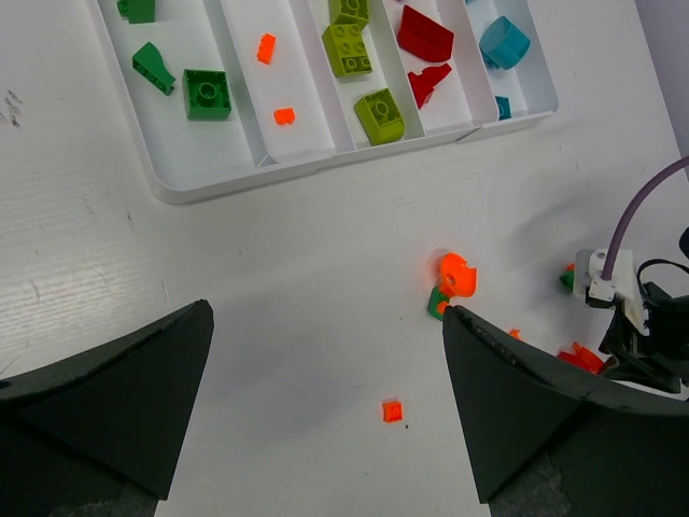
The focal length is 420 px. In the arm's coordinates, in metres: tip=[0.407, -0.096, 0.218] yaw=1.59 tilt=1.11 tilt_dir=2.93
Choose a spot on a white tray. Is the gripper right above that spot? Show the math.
White tray: at (197, 161)
Spot straight below the gripper: (226, 323)
Error right in the picture ≈ -0.033 m
Error up in the picture ≈ 0.128 m
Picture right, in the arm's axes = (cos(yaw), sin(yaw)) = (cos(1.59), sin(1.59)) = (-0.019, 1.000)
Picture up, in the arm's axes = (-sin(yaw), cos(yaw)) = (-1.000, -0.019)
Move = error right × picture right + error up × picture up = -0.033 × (-0.019, 1.000) + 0.128 × (-1.000, -0.019) = (-0.127, -0.035) m
Goal = tip + move = (0.407, -0.096) + (-0.127, -0.035) = (0.280, -0.131) m
Length of the move = √((-0.127)² + (-0.035)²) = 0.132 m
Lined up (within 0.02 m)? 0.132 ≥ 0.02, so no
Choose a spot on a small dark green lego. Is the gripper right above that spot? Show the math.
Small dark green lego: at (207, 92)
Spot straight below the gripper: (226, 323)
Error right in the picture ≈ -0.031 m
Error up in the picture ≈ 0.180 m
Picture right, in the arm's axes = (cos(yaw), sin(yaw)) = (cos(1.59), sin(1.59)) = (-0.019, 1.000)
Picture up, in the arm's axes = (-sin(yaw), cos(yaw)) = (-1.000, -0.019)
Move = error right × picture right + error up × picture up = -0.031 × (-0.019, 1.000) + 0.180 × (-1.000, -0.019) = (-0.179, -0.034) m
Goal = tip + move = (0.407, -0.096) + (-0.179, -0.034) = (0.228, -0.130) m
Length of the move = √((-0.179)² + (-0.034)²) = 0.182 m
Lined up (within 0.02 m)? 0.182 ≥ 0.02, so no
